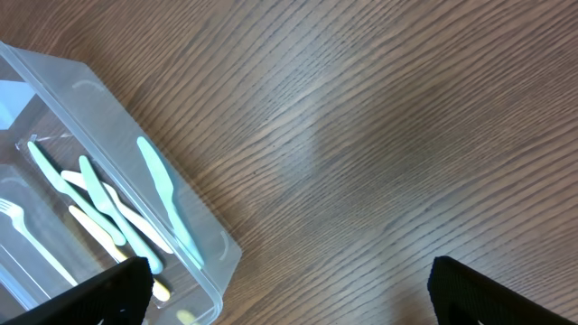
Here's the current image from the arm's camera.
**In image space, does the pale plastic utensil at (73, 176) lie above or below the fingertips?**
Above.

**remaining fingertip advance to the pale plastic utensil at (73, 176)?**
25.3 cm.

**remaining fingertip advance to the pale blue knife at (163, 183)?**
22.6 cm.

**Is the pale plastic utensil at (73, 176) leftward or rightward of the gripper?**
Left.

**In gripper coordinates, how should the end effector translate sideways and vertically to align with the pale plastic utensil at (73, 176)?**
27.1 cm to the left, 9.8 cm down.

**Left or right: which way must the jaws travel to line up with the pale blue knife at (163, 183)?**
Left.

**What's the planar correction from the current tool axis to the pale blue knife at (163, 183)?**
14.4 cm to the left, 9.3 cm down.

